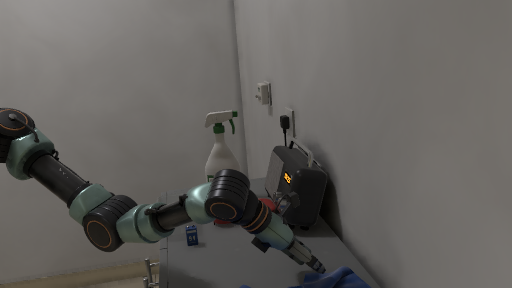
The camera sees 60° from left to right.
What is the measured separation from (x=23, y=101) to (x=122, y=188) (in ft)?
2.087

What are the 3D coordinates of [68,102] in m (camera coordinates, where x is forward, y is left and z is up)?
(2.183, 0.919, 0.203)

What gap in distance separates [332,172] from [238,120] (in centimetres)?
134.2

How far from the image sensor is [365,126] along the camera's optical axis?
0.853 meters

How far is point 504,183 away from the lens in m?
0.502

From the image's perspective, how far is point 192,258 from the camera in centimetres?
101.3

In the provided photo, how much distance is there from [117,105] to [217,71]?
53.1 centimetres

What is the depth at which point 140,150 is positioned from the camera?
2309mm

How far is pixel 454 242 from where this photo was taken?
2.007 feet

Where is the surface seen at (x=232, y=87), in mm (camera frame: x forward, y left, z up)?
(2323, 123, 295)

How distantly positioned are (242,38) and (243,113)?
16.64 inches

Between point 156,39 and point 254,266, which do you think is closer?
point 254,266

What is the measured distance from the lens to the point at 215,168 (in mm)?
1294

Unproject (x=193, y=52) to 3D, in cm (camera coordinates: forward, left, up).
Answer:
(224.2, 31.5, 46.0)

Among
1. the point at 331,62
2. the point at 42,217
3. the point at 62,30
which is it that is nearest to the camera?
the point at 331,62

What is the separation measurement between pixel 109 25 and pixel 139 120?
18.93 inches

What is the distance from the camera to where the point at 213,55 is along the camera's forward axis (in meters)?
2.265

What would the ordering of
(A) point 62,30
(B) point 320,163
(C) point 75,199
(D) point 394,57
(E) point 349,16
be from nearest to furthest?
1. (D) point 394,57
2. (E) point 349,16
3. (C) point 75,199
4. (B) point 320,163
5. (A) point 62,30

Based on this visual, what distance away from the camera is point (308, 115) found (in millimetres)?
1210

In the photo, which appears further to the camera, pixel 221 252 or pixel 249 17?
pixel 249 17

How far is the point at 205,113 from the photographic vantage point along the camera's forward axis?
232.9cm

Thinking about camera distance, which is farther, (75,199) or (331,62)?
(331,62)

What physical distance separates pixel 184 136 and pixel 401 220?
1.707m
